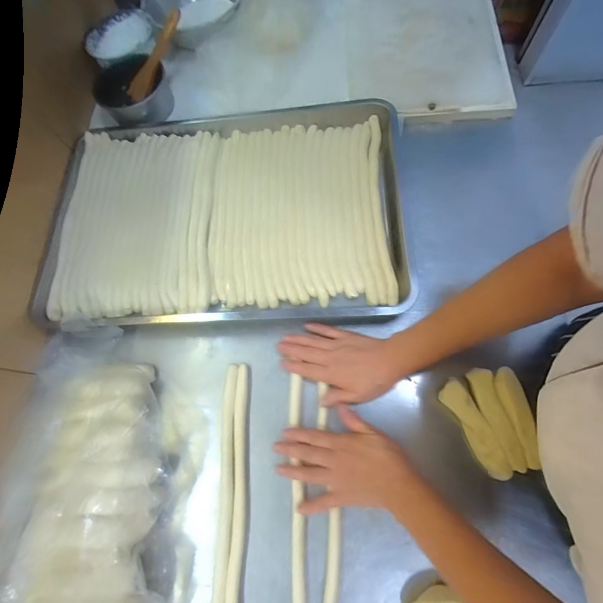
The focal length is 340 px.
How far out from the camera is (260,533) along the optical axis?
0.42 metres

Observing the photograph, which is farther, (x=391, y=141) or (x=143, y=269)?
(x=391, y=141)

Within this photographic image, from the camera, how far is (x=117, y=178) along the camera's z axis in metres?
0.61

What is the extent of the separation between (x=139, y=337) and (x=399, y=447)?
0.40 metres

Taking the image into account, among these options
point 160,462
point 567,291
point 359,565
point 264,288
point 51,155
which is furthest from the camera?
point 51,155

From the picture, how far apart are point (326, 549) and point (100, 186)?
65.7 cm

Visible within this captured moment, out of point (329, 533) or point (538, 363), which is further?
point (538, 363)

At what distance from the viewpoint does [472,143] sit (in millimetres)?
620

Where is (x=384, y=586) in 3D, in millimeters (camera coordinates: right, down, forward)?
(95, 325, 392)

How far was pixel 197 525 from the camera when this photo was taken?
0.45 meters

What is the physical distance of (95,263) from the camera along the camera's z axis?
0.56 metres

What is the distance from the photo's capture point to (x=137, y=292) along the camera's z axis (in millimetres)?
542

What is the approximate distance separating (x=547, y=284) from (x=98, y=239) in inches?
24.73

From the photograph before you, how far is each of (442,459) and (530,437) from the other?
11.3cm

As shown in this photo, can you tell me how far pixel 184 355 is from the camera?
1.725 feet

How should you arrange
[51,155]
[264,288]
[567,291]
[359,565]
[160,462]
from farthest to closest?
[51,155]
[264,288]
[160,462]
[359,565]
[567,291]

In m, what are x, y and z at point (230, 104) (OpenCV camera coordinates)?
(-0.137, -0.380, 0.663)

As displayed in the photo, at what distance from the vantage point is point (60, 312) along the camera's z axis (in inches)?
20.96

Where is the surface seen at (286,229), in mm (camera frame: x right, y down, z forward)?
(-25, -116, 553)

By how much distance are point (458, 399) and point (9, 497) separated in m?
0.53

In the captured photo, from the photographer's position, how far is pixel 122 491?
1.364ft

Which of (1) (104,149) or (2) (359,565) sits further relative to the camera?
(1) (104,149)

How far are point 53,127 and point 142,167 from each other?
0.16 m
